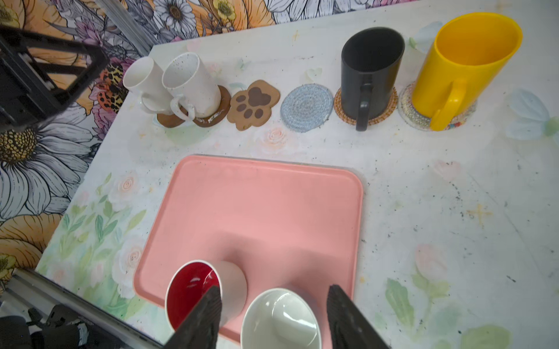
Am I to the right of the pale woven round at column 408, row 116, meaning I should slide left? (yes/no) No
Along the gripper's axis, how far is the pale woven round at column 408, row 116 ahead of the jaws, in m? 0.273 meters
